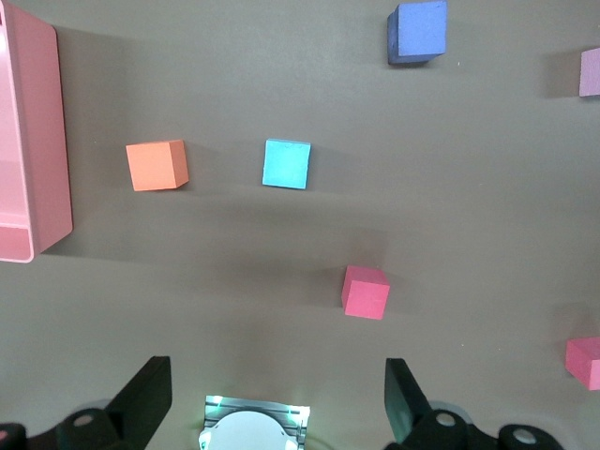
Judging by eye, the point at column 479, row 101 is 52 centimeters from the camera.
The estimated depth of the point at column 168, row 116 from the camera is 53 centimeters.
A straight line from the point at column 479, row 101 to the point at column 3, row 246 would be 72 centimeters long.
The distance between the lens and the point at column 203, row 186 is 56 centimeters.
The distance separating the point at column 150, row 49 and the point at column 203, row 186 is roughly 20 centimeters.
The Euclidean distance from the point at column 182, row 93 to the point at column 168, row 116 measures 4 centimeters.
Measured from the camera, the point at column 182, row 93 is 52 centimeters away.
